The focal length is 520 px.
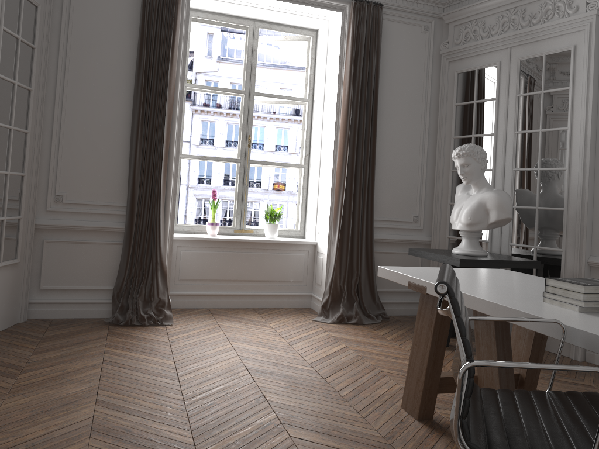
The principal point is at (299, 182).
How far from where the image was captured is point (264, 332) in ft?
14.0

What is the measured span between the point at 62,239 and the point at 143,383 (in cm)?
188

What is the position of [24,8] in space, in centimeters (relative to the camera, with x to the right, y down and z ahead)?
(-205, -130, 387)

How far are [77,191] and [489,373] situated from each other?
3.46 meters

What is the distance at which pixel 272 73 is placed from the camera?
8552 mm

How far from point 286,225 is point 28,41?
5.27 metres

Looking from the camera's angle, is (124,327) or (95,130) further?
(95,130)

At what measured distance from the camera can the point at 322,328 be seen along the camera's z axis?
452cm

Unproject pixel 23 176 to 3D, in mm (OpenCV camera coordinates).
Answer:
(-2140, -44, 4003)

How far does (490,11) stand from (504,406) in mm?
4220

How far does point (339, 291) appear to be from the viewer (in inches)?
194

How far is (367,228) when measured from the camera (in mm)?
5096

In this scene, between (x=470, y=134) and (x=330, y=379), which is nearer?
(x=330, y=379)

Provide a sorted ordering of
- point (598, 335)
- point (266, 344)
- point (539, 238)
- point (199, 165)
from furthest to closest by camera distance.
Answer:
1. point (199, 165)
2. point (539, 238)
3. point (266, 344)
4. point (598, 335)

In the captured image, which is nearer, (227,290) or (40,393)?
(40,393)

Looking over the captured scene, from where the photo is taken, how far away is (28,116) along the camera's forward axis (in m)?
4.02

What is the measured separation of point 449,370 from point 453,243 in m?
1.76

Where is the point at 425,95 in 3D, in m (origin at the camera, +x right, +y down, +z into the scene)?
(1.32, -0.92, 5.43)

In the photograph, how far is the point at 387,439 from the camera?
246 cm

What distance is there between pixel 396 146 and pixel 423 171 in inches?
15.7

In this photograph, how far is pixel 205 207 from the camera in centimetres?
824

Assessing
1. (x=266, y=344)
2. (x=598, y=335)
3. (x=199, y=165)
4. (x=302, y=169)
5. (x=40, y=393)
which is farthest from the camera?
(x=199, y=165)

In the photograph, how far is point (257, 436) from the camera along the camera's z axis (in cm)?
241
